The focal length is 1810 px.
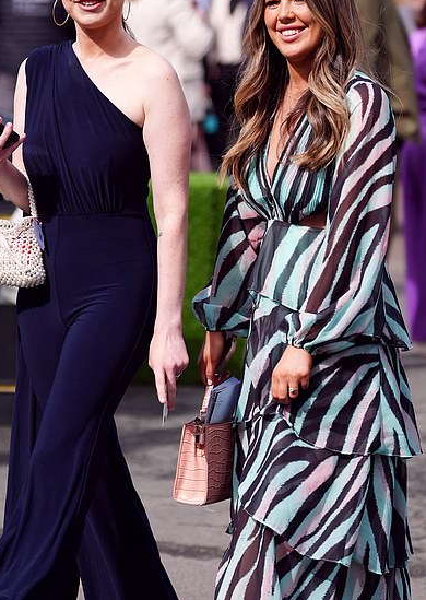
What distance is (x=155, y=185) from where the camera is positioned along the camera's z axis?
4.23 m

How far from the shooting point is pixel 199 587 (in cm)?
560

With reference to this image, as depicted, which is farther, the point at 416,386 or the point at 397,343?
the point at 416,386

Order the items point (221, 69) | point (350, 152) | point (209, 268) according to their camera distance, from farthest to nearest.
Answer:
point (221, 69), point (209, 268), point (350, 152)

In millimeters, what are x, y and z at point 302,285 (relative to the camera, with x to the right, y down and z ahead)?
(204, -33, 4159)

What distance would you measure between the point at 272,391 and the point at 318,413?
116 millimetres

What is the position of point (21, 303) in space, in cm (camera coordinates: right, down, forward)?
(-47, 1, 439)

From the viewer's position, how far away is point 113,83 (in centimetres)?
426

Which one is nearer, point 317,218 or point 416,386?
point 317,218

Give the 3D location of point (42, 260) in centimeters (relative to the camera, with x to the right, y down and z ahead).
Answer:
(-41, -9, 432)

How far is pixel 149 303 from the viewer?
4.32 metres

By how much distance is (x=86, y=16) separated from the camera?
424cm

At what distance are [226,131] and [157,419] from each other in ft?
12.1

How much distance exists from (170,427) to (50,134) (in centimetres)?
385

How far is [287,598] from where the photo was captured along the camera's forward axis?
13.6 feet

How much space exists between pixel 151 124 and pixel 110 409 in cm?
67

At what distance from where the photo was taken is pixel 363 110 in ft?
13.4

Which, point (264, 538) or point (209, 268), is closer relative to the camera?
point (264, 538)

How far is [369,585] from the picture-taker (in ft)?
13.9

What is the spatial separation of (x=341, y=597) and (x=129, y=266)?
92cm

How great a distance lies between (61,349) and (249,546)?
64 centimetres

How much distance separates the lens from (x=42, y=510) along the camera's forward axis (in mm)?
4179

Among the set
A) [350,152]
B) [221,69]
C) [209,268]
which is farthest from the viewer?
[221,69]
